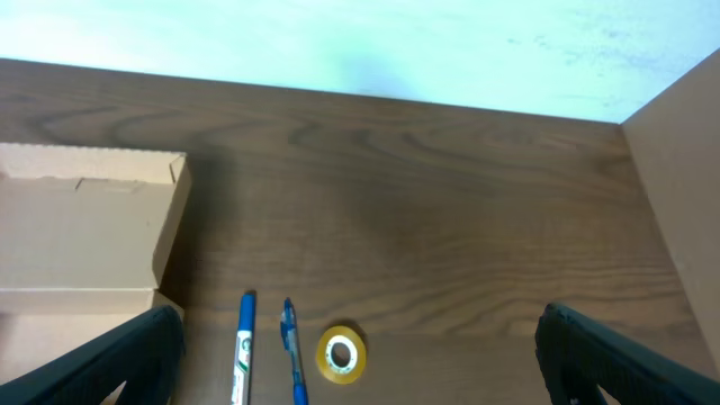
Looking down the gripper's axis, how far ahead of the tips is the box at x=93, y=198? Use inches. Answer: Around 10.4 in.
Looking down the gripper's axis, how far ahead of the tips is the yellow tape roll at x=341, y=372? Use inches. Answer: Around 7.9 in.
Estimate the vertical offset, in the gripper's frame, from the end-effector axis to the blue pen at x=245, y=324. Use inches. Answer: Down by 8.4 in.
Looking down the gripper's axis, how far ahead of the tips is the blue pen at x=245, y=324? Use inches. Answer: Around 9.0 in.
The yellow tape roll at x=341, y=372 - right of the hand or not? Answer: No.
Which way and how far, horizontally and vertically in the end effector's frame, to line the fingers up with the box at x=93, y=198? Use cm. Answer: Left by 27.0 cm and down by 8.0 cm.
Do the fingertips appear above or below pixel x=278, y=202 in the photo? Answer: Below.
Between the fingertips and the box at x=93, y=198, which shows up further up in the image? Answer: The box at x=93, y=198.
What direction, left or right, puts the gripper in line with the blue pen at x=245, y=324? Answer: Left.
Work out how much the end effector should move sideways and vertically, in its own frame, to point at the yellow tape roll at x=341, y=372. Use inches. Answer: Left by 0.7 in and down by 9.9 in.
